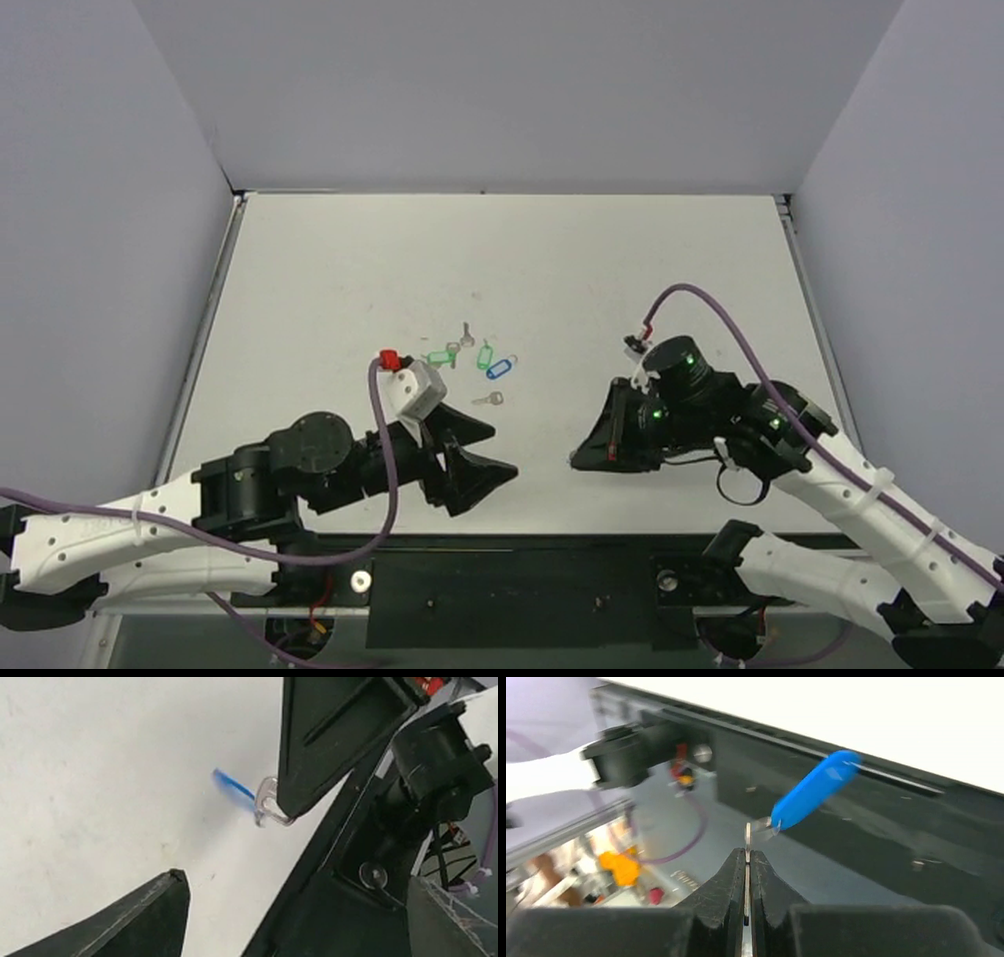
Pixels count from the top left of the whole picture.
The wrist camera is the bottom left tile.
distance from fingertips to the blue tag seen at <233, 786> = 0.39 m
